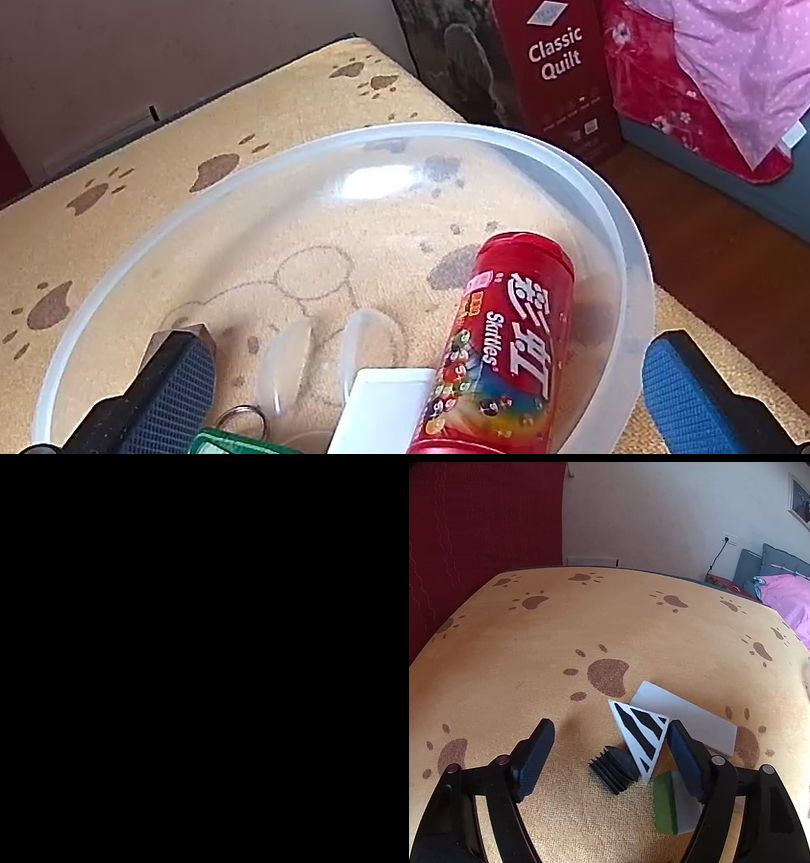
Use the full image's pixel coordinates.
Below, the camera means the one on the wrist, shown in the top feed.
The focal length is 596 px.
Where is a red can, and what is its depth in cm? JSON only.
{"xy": [507, 361], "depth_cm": 14.7}
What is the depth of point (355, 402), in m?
0.16
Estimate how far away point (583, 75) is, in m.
1.35
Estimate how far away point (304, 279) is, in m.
0.25
